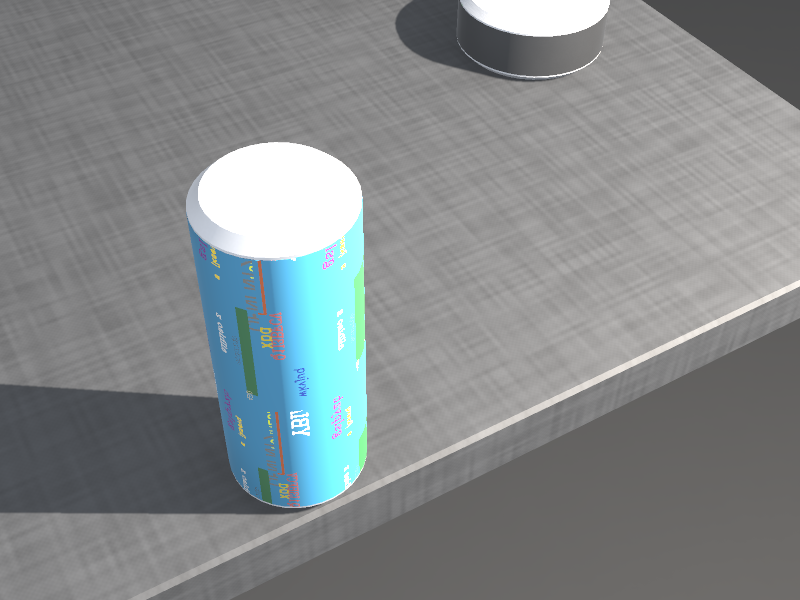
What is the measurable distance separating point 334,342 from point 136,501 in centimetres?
11.6

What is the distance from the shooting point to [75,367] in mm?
445

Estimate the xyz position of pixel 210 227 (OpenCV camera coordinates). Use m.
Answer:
(-0.055, -0.021, 0.308)

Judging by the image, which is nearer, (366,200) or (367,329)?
(367,329)

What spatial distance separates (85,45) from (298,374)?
0.359 m

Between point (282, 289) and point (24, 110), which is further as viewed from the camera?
point (24, 110)

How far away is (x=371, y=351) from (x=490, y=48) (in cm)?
22.0

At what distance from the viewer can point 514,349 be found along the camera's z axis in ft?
1.493

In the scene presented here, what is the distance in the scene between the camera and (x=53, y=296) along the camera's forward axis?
47.4 centimetres

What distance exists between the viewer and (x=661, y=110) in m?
0.579

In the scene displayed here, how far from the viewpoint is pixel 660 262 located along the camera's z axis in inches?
19.46

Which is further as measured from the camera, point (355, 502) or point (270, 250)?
point (355, 502)

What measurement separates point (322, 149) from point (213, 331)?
0.229 meters

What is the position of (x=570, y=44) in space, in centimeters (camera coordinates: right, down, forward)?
(9.3, -13.9, 58.2)

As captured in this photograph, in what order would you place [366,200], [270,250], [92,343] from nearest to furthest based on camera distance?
1. [270,250]
2. [92,343]
3. [366,200]

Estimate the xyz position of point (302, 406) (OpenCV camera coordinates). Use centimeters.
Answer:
(-3.2, 3.5, 35.2)

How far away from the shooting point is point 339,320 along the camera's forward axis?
33.4cm

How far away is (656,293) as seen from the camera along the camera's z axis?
48.0cm

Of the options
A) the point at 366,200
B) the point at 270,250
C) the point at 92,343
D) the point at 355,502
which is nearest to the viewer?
the point at 270,250

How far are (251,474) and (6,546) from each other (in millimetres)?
92

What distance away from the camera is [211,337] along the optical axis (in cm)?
34.6

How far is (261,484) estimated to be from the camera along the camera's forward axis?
386mm

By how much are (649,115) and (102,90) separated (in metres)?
0.299
